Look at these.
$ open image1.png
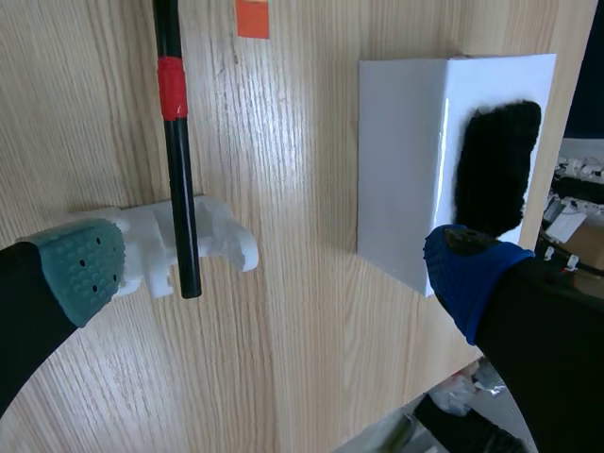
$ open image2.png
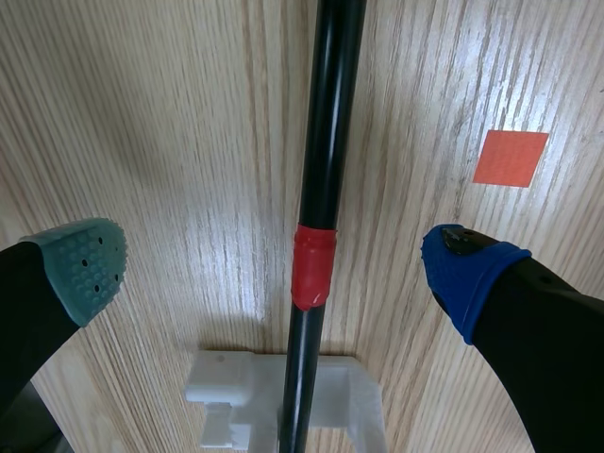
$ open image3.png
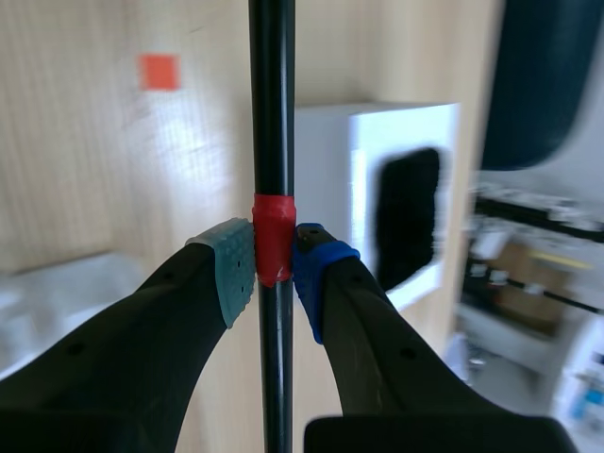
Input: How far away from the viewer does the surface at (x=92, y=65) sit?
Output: 18.4 centimetres
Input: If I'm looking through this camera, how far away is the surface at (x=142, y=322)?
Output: 6.9 centimetres
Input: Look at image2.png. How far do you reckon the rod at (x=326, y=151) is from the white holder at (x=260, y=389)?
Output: 11.0 centimetres
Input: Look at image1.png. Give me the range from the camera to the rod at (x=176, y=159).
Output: 18.5 centimetres
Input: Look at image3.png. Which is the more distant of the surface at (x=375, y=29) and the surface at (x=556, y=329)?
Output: The surface at (x=556, y=329)
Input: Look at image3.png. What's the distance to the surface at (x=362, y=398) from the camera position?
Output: 7.1 centimetres
